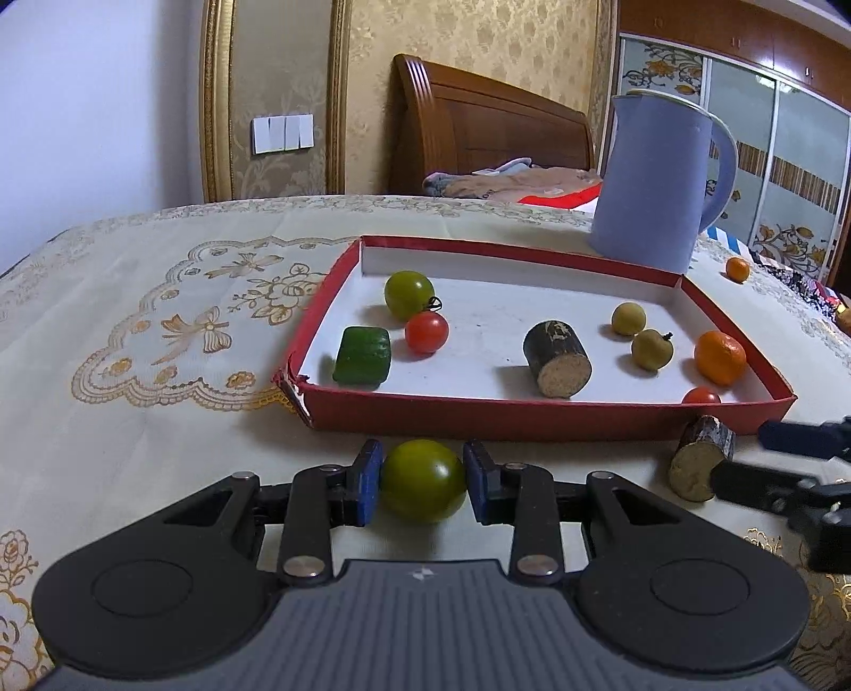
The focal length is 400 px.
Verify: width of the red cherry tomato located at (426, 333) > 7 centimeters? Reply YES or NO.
NO.

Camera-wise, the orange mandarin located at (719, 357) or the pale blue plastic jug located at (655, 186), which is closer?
The orange mandarin.

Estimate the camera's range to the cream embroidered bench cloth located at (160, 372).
About 21.3 centimeters.

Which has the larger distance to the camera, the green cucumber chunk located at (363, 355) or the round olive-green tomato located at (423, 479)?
The green cucumber chunk.

